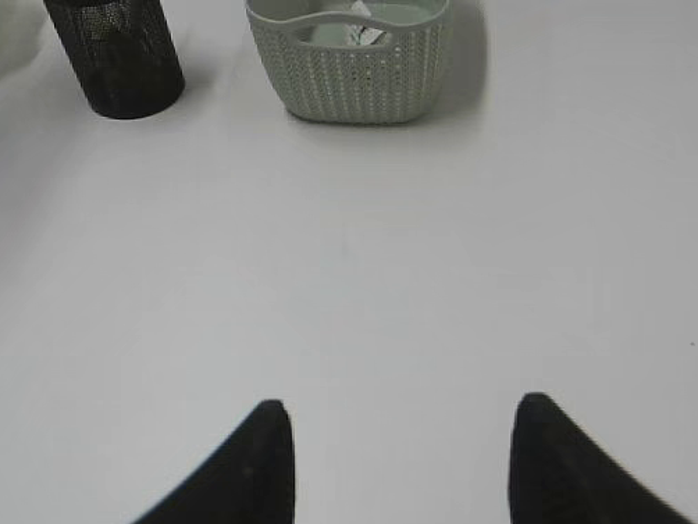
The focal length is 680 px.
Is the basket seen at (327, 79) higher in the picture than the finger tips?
yes

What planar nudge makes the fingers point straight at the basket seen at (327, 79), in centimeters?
left: 4.8 centimetres, then up: 2.0 centimetres

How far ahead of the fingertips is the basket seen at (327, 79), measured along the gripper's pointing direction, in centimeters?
roughly 41.3 centimetres

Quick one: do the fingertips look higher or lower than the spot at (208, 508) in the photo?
higher

